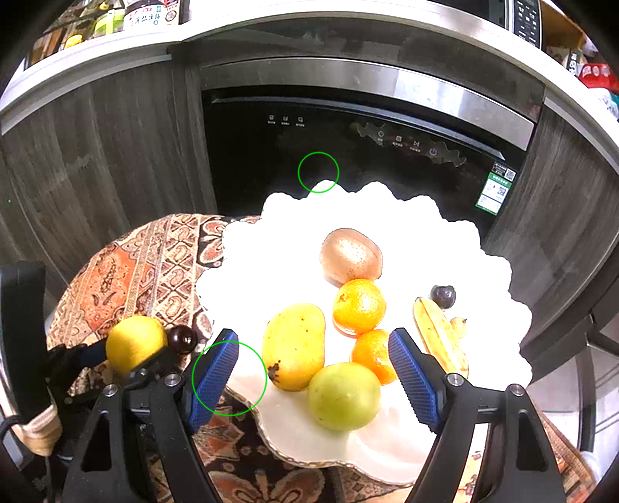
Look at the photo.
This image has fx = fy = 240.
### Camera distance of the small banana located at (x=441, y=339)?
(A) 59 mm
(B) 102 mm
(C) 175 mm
C

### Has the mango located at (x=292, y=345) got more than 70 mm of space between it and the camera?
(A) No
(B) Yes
B

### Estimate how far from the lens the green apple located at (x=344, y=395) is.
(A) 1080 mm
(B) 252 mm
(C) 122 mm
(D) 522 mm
C

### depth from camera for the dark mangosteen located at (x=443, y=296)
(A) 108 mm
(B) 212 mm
B

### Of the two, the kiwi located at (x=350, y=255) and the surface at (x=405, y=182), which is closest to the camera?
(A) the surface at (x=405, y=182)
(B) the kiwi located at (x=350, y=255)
B

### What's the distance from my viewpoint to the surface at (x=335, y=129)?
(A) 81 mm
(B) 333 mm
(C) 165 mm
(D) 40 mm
B

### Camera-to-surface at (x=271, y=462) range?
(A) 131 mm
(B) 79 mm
A

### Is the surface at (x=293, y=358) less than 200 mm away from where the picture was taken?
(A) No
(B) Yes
B

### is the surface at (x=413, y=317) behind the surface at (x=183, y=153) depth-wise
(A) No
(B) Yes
A

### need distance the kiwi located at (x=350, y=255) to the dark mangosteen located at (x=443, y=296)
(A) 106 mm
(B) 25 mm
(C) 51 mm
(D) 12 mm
A

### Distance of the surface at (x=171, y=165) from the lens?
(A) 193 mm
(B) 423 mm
B

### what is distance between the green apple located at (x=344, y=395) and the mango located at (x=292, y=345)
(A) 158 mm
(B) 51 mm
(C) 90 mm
B

